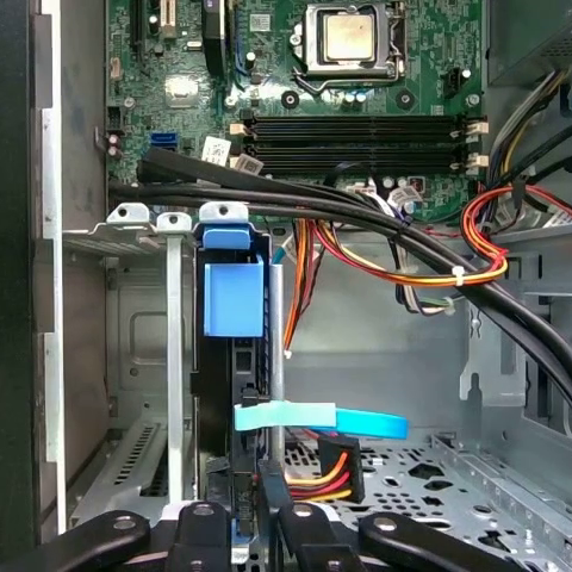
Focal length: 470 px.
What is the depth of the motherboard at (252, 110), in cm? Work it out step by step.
Physical size ≈ 24.3 cm
Endpoints: (107, 110), (482, 110)
Size in pixels = 482 − 107 = 375 px
Depth = focal length × physical size / size in pixels = 470 × 24.3 / 375 = 30.5 cm
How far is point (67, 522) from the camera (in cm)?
18.2
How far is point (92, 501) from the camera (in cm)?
19.8
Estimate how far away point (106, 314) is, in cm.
32.2
